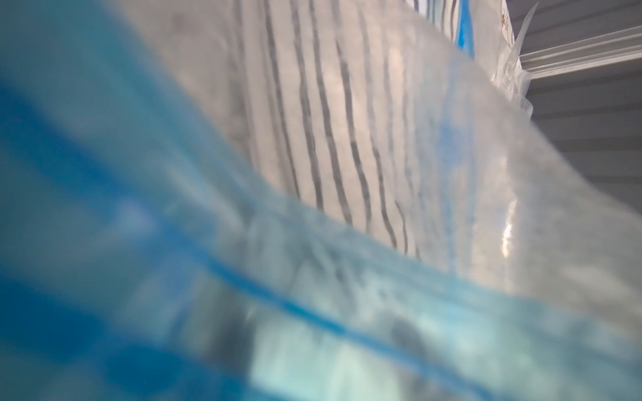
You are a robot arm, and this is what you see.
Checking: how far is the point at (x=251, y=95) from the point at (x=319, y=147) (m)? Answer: Best guess: 0.036 m.
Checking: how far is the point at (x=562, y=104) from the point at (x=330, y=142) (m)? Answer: Best guess: 0.634 m.
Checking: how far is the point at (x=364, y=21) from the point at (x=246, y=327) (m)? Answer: Best guess: 0.141 m.
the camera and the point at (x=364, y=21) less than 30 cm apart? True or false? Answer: true
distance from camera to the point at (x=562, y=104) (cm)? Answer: 46.9 cm, roughly.
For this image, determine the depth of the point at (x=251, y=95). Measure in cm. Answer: Around 8.4 cm.
